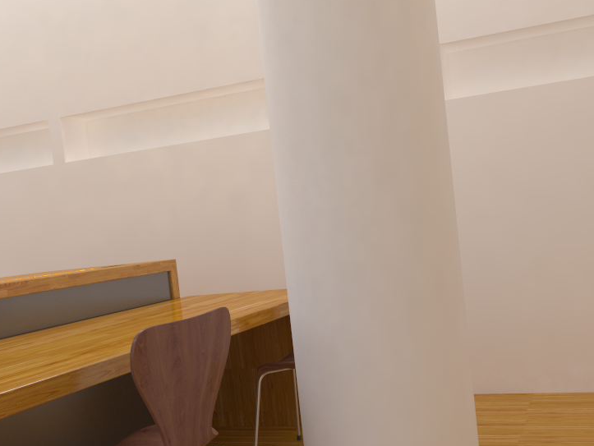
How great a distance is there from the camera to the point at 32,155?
4.64 m

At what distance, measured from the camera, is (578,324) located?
317cm

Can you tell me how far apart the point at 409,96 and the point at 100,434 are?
1.83 metres

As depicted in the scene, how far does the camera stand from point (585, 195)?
3.15 m

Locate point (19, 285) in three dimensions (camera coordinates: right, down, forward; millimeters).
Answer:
(-935, 212, 2496)

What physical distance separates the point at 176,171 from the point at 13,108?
117cm

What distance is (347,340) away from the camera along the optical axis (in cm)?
159

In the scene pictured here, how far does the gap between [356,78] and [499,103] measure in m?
1.90

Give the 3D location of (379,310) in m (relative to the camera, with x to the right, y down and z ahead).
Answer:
(0.18, 0.19, 1.57)

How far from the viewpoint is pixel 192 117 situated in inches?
165

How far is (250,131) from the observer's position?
13.2 feet

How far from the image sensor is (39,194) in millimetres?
4354

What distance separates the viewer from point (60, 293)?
2.68m

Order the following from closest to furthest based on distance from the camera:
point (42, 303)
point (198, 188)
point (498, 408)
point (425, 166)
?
point (425, 166) < point (42, 303) < point (498, 408) < point (198, 188)

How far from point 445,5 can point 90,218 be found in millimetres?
2262

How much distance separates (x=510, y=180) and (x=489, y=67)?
60 cm

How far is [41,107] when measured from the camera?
4324mm

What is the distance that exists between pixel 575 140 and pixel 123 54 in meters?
2.42

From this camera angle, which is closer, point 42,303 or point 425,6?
point 425,6

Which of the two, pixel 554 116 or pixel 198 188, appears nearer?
pixel 554 116

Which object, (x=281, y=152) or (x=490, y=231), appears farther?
(x=490, y=231)

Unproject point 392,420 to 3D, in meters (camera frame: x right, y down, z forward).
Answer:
(0.21, 0.43, 1.56)

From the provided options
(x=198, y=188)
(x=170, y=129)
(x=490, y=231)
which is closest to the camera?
(x=490, y=231)
